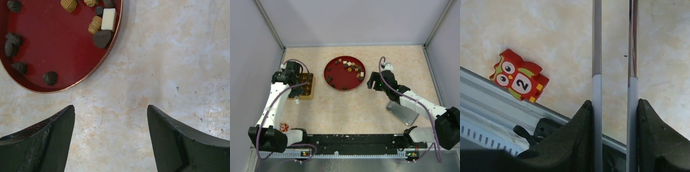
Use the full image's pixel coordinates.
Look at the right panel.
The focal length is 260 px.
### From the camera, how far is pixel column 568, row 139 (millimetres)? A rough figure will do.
It's 91 millimetres away.

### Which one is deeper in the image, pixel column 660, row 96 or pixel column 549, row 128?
pixel column 549, row 128

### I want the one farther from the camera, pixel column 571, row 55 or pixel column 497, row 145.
Pixel column 497, row 145 is more distant.

